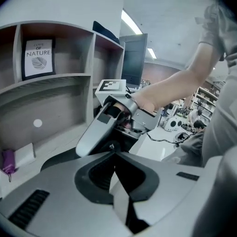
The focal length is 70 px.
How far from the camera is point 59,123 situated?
36.4 cm

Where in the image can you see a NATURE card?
[38, 58]

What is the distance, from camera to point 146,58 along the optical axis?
3.82 m

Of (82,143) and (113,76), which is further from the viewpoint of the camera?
(113,76)

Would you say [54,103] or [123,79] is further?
[123,79]

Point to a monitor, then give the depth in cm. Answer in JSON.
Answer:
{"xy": [133, 60], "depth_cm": 76.3}

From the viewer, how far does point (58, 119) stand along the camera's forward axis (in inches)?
13.81

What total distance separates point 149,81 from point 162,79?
301.2 centimetres

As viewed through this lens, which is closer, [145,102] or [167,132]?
[145,102]

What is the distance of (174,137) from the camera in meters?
1.68

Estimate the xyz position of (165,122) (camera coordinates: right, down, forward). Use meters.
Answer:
(1.436, 0.134, 1.939)

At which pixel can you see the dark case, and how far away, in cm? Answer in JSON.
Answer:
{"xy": [120, 138], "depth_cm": 16.7}

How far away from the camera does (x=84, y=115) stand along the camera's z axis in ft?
1.57

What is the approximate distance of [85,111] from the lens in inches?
17.86

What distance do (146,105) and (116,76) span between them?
1.648 ft

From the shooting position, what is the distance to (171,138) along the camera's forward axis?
1651 millimetres

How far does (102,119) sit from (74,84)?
0.40 metres

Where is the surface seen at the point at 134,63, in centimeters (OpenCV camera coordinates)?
(22.8, -72.6, 78.1)

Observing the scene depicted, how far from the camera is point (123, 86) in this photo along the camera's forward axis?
0.14 metres
